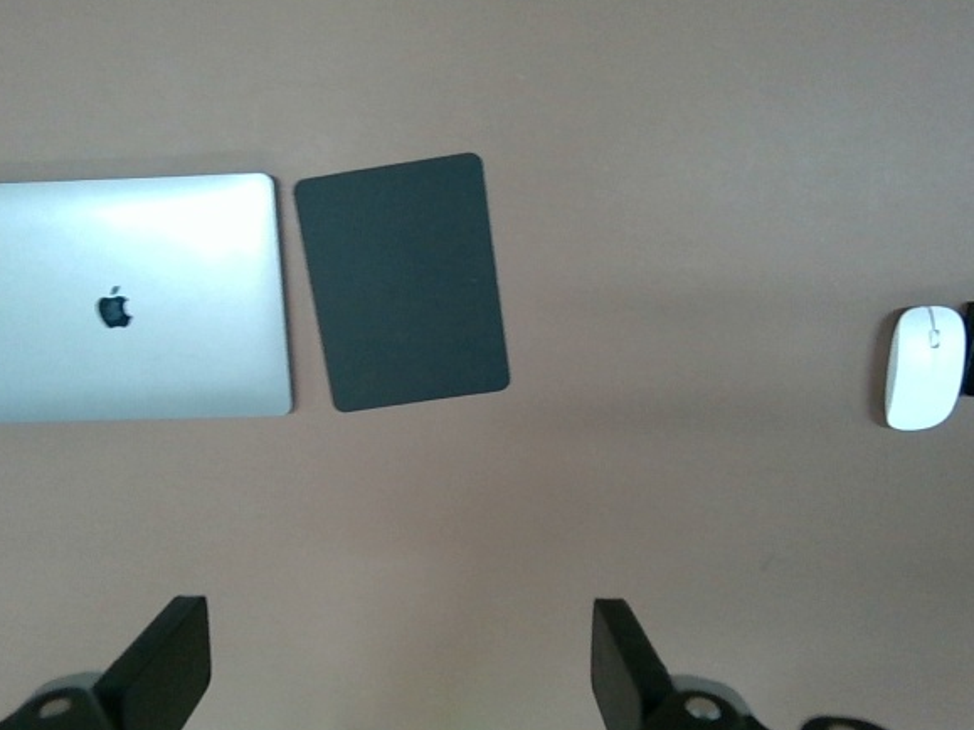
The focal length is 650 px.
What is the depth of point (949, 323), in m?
0.558
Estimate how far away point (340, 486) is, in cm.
61.7
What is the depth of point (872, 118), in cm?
54.1
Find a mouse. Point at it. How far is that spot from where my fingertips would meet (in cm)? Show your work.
Where the fingertips would meet: pixel (400, 632), depth ≈ 16.4 cm
Mouse: pixel (927, 360), depth ≈ 56.2 cm
Ahead = object depth - fingertip depth = 56.2 - 16.4 = 39.8 cm
Right of the fingertips ≈ 43.4 cm
Down from the fingertips ≈ -8.4 cm
Straight-line distance = √(ahead² + right² + down²) = √(39.8² + 43.4² + (-8.4)²) = 59.5 cm
